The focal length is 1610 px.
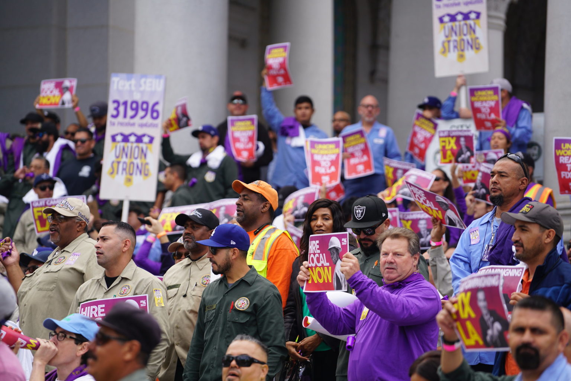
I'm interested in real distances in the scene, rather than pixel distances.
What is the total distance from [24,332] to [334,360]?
291 centimetres

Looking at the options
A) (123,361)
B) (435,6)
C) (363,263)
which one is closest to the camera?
(123,361)

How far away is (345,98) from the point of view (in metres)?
43.0

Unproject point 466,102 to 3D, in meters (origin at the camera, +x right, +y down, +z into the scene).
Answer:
(3.09, -1.51, 27.48)

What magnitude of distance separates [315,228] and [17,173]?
8972mm

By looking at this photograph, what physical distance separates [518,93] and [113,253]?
125 ft

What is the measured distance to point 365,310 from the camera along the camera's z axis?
1134 centimetres

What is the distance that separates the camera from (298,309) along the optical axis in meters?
13.3

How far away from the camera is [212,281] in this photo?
12523mm

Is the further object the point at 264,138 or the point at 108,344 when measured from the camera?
the point at 264,138

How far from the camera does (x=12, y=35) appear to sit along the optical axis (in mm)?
30812

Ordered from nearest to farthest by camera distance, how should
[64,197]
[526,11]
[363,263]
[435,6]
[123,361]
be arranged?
1. [123,361]
2. [363,263]
3. [64,197]
4. [435,6]
5. [526,11]

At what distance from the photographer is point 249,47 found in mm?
37812

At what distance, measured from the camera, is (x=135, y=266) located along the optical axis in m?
13.6

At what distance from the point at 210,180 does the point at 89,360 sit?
44.9 ft

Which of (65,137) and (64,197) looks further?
(65,137)

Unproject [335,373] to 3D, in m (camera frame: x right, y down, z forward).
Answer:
(0.38, 1.36, 12.03)

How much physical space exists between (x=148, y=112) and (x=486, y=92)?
4.29 m

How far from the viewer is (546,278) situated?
10312 mm

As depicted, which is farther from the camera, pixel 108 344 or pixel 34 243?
pixel 34 243

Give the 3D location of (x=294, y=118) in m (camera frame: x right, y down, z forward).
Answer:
(0.13, -1.05, 23.52)

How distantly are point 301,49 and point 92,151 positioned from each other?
718 cm

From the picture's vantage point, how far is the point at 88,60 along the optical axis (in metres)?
29.6
